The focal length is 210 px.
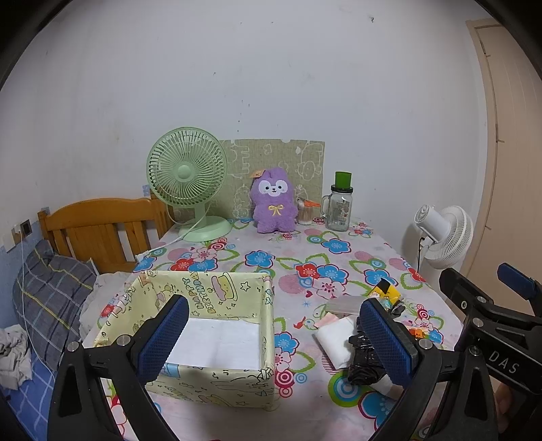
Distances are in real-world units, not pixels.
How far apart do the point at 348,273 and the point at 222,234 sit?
384 mm

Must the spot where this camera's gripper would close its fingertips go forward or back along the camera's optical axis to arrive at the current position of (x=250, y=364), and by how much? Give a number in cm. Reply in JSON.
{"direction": "forward", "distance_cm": 11.2}

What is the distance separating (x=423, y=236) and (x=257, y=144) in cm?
75.3

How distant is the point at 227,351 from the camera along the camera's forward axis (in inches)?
10.19

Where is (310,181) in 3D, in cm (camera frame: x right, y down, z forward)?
(13.5, -20.2, 73.2)

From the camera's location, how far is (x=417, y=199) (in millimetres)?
782

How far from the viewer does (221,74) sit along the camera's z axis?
540 mm

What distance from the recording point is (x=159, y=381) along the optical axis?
0.155m

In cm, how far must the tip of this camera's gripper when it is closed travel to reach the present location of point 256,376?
8.2

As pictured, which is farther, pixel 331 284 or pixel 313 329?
pixel 331 284

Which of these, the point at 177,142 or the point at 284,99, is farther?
the point at 284,99

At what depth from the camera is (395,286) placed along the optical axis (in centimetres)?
39.1

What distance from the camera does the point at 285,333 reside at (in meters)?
0.300

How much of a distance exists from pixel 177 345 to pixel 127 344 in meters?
0.241

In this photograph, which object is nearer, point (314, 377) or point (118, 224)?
point (314, 377)

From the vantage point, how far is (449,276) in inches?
4.19

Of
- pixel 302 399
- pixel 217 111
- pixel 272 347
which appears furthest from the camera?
pixel 217 111

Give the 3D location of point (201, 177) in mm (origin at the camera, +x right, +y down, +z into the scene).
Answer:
(-180, -150, 486)

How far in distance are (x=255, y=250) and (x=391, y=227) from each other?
65.4 cm

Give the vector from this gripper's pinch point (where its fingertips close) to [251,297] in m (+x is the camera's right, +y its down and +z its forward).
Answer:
(-0.030, 0.051, 0.158)

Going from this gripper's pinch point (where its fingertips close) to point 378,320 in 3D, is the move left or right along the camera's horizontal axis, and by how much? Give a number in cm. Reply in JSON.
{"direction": "right", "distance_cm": 5.2}

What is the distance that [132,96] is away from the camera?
1.704 ft

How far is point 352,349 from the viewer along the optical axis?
23.2cm

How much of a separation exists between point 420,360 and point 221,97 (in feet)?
2.555

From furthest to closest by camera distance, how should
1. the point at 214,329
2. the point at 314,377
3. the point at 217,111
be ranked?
1. the point at 217,111
2. the point at 214,329
3. the point at 314,377

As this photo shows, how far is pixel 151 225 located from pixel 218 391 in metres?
0.750

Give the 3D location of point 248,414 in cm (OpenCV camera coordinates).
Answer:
(-2.8, 20.7, 17.7)
